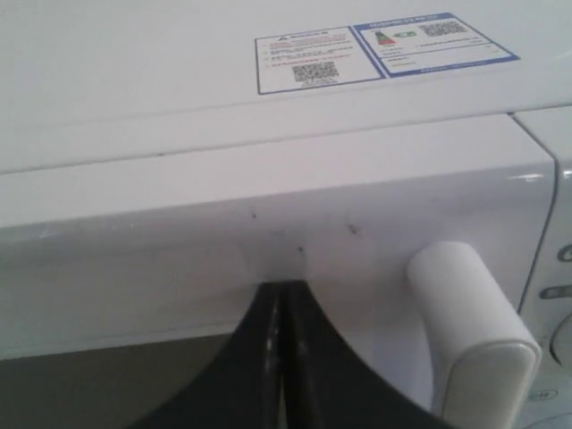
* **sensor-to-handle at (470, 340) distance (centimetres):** 9.4
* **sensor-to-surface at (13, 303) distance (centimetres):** 12.3
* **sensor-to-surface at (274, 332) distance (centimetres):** 9.2
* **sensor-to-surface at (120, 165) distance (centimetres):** 12.9
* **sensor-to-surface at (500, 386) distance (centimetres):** 9.8
